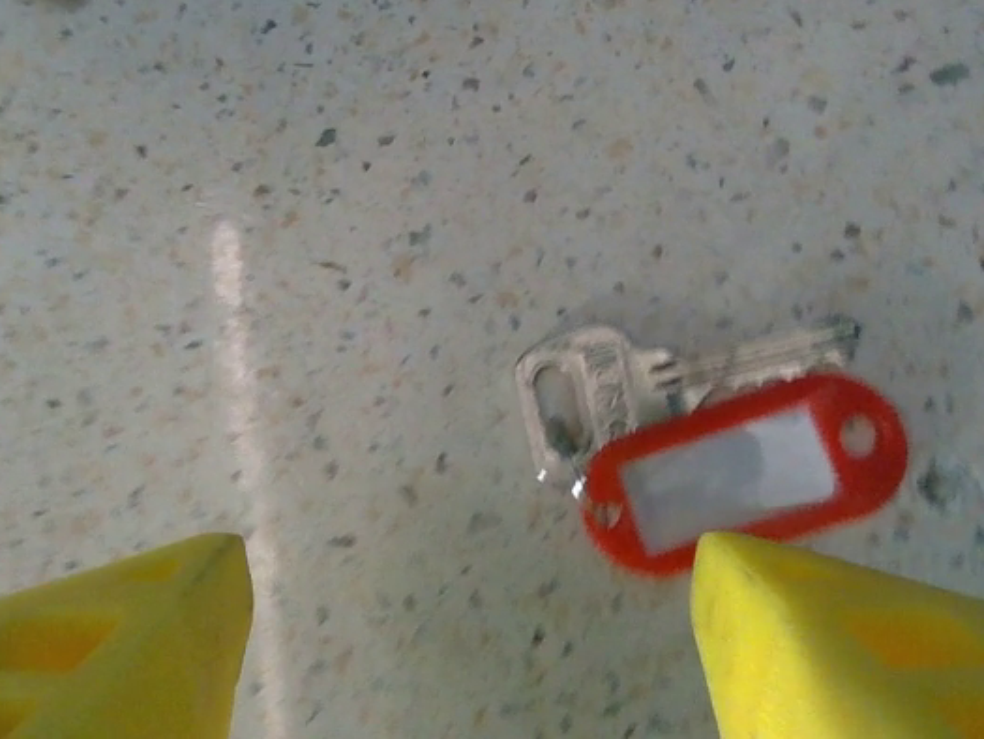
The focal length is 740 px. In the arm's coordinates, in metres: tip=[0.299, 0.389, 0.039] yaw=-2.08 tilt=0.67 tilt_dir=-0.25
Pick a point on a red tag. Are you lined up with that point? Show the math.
Red tag: at (735, 473)
Where the gripper would land if it went straight down: (501, 539)
Gap right in the image ≈ 0.036 m
Gap up in the image ≈ 0.011 m
Image right, in the arm's axes = (cos(yaw), sin(yaw)) = (cos(-2.08), sin(-2.08)) = (-0.487, -0.873)
Image up, in the arm's axes = (-sin(yaw), cos(yaw)) = (0.873, -0.487)
Move = gap right × image right + gap up × image up = 0.036 × (-0.487, -0.873) + 0.011 × (0.873, -0.487) = (-0.008, -0.037) m
New position = tip + move = (0.299, 0.389) + (-0.008, -0.037) = (0.291, 0.352) m
Length of the move = √((-0.008)² + (-0.037)²) = 0.038 m
Lined up (within 0.02 m)? 0.038 ≥ 0.02, so no
